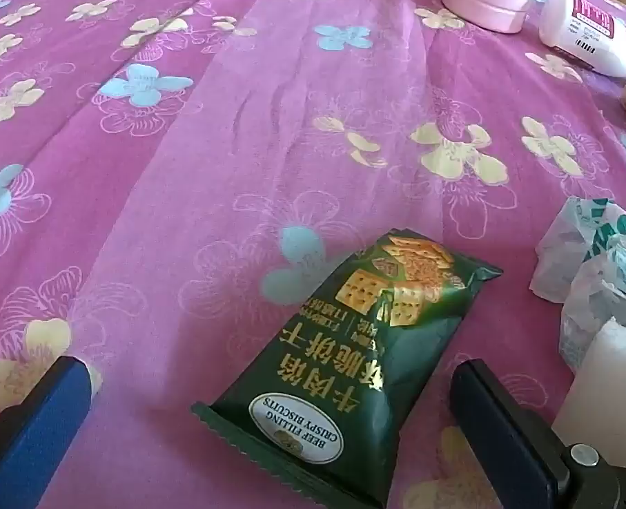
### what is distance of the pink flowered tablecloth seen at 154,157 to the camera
15.8 centimetres.

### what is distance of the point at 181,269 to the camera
13.1 centimetres.

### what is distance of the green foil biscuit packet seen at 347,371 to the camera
9.7 centimetres.

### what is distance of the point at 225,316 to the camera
12.3 centimetres.

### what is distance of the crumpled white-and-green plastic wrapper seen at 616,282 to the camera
10.4 centimetres.

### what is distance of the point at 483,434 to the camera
9.1 centimetres.

